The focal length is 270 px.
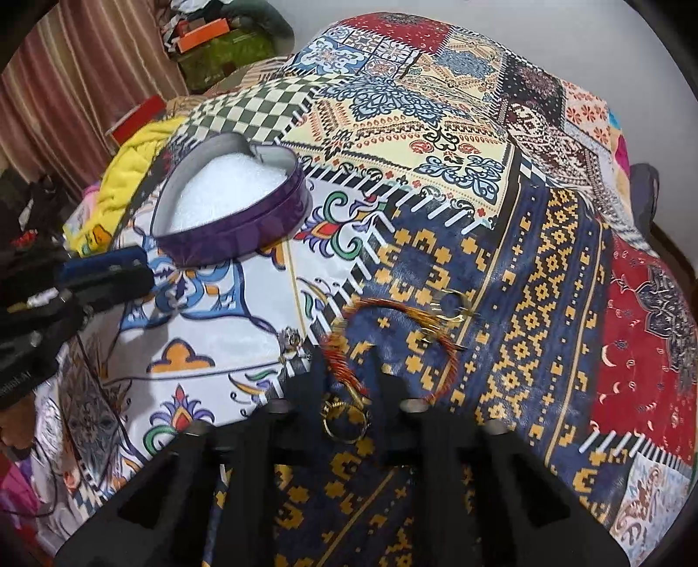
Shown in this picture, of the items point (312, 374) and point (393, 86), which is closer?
point (312, 374)

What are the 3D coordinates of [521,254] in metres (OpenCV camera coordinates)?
(0.100, -0.019, 0.123)

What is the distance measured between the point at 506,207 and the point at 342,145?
11.1 cm

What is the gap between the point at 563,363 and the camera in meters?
0.103

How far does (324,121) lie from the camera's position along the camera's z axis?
17.9 cm

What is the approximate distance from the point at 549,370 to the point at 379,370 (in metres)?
0.095

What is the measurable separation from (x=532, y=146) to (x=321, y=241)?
1.225 ft

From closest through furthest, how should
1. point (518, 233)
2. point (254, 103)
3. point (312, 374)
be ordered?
1. point (312, 374)
2. point (518, 233)
3. point (254, 103)

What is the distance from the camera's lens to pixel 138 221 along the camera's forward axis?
6.78 inches

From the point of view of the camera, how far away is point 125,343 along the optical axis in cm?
12.0

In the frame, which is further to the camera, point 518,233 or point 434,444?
point 518,233

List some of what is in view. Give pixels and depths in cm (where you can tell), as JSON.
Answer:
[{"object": "patchwork bedspread", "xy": [436, 131], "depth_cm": 15.8}, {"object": "gold ring", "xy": [345, 425]}]

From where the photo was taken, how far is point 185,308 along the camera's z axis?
0.136 m

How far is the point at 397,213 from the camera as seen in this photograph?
0.144 m

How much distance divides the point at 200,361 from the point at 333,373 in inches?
2.74

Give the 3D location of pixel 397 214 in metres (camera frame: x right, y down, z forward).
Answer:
(0.032, -0.041, 0.143)

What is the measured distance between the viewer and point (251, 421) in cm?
7.2

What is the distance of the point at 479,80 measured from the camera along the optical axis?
1.082 feet
